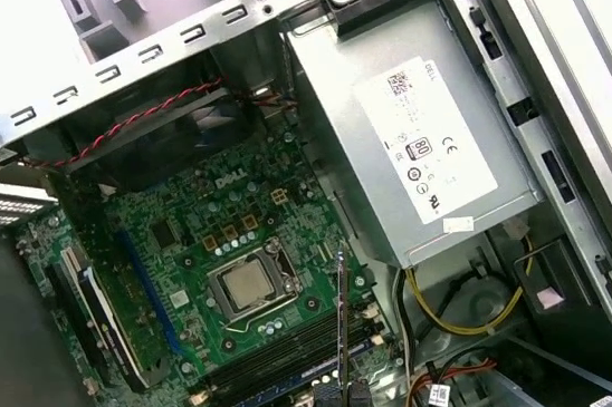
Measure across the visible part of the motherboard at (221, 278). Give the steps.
True size ≈ 24.2 cm
Endpoints: (65, 345), (341, 228)
Size in pixels = √((341 - 65)² + (345 - 228)²) = 300 px
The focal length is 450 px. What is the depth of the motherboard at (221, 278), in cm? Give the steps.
Distance from the camera = focal length × true size / size in pixels = 450 × 24.2 / 300 = 36.3 cm
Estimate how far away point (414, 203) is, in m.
0.221
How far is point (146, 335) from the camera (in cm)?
31.3
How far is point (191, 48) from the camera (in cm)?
20.8
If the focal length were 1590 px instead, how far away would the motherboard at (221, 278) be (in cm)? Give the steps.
Distance from the camera = focal length × true size / size in pixels = 1590 × 24.2 / 300 = 128.3 cm
